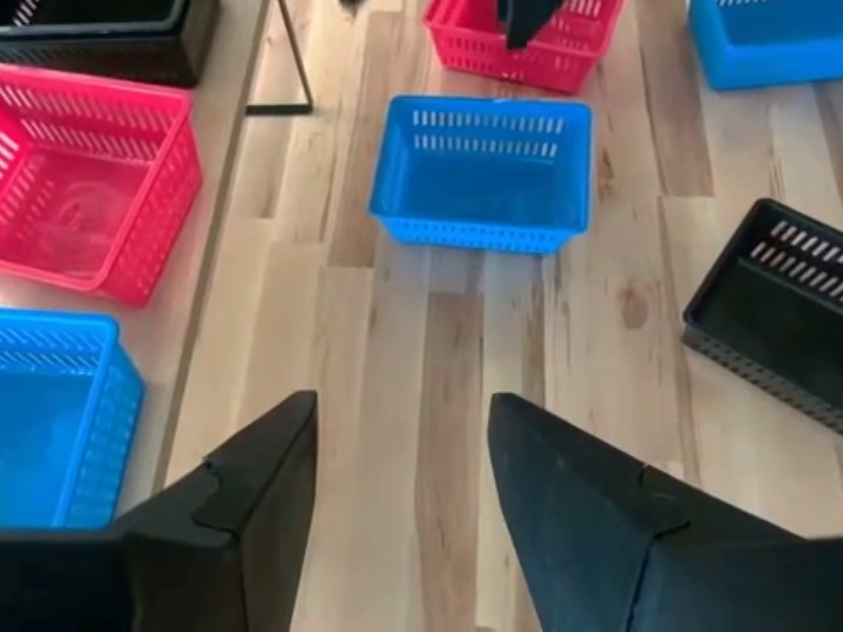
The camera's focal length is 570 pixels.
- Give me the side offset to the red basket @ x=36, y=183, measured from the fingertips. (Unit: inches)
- 8.4 inches left
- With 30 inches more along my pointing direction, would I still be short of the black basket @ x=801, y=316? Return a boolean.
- False
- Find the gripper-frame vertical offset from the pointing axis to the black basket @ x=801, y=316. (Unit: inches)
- 3.1 inches down
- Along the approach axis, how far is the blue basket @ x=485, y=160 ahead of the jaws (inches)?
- 16.1 inches
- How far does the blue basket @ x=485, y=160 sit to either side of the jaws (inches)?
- 3.7 inches right
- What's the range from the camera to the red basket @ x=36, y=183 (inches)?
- 13.8 inches
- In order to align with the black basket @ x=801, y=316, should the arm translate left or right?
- Right
